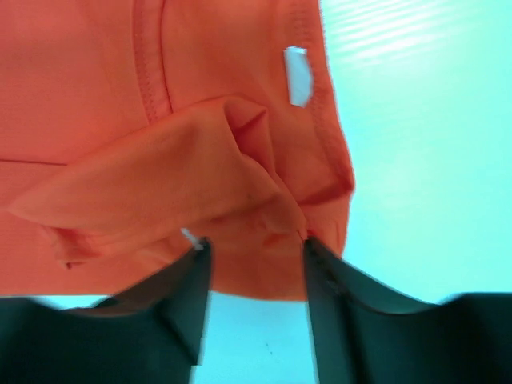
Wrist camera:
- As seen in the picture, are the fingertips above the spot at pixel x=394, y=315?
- Yes.
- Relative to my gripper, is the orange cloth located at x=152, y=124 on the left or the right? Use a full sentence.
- The side of the gripper that the orange cloth located at x=152, y=124 is on is the left.
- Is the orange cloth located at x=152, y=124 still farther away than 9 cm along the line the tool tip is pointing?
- No.
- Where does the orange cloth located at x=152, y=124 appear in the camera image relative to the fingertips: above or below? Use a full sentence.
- The orange cloth located at x=152, y=124 appears above the fingertips in the camera image.
